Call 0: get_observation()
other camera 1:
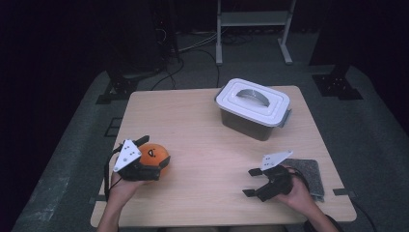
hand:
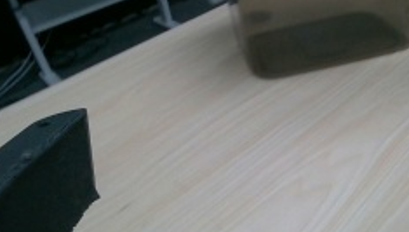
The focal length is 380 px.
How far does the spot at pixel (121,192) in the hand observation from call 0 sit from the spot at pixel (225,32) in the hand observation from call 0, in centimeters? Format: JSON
{"estimate_cm": 30}

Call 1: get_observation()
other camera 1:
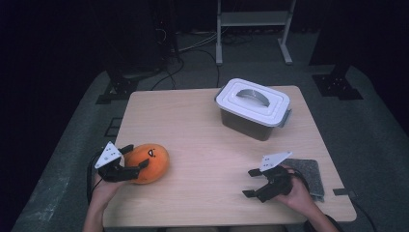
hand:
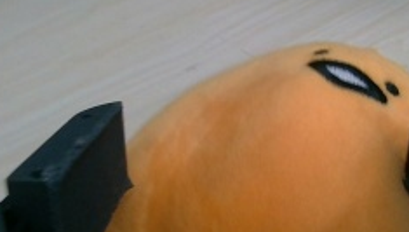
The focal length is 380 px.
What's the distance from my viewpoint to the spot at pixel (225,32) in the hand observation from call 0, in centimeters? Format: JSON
{"estimate_cm": 54}

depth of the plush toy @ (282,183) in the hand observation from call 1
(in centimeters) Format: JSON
{"estimate_cm": 9}

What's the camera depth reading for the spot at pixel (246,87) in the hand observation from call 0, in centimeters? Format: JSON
{"estimate_cm": 42}

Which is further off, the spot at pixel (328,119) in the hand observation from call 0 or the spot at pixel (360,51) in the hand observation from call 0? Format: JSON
{"estimate": "spot at pixel (360,51) in the hand observation from call 0"}

